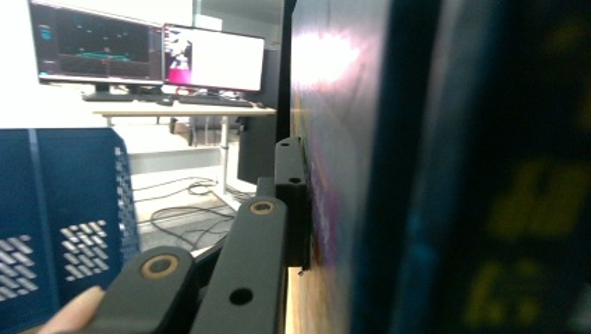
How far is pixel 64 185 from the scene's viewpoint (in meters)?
0.380

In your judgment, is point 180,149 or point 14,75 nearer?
point 14,75

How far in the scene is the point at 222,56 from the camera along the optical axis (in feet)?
6.267

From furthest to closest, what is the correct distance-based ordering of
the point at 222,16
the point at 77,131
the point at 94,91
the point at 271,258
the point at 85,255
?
the point at 222,16, the point at 94,91, the point at 85,255, the point at 77,131, the point at 271,258

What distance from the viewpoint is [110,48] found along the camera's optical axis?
1.561 m

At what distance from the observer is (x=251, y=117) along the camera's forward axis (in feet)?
6.928

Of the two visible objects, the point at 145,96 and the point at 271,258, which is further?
the point at 145,96

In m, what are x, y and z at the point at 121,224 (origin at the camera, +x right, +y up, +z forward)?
(-0.244, -0.083, 0.425)

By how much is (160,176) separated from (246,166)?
751 mm

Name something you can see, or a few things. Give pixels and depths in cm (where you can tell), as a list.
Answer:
- rack (63, 230): 39.6 cm
- book (432, 167)

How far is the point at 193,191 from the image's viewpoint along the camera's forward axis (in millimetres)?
2302

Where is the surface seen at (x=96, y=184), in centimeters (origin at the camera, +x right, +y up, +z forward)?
(-26.3, -2.4, 40.0)

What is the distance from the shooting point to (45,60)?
136.7 cm

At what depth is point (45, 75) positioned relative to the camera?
1383 mm

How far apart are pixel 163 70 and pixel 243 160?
836 mm

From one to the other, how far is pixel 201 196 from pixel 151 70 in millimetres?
935

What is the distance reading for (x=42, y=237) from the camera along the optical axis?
38.1 cm

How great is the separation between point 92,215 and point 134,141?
3.189m
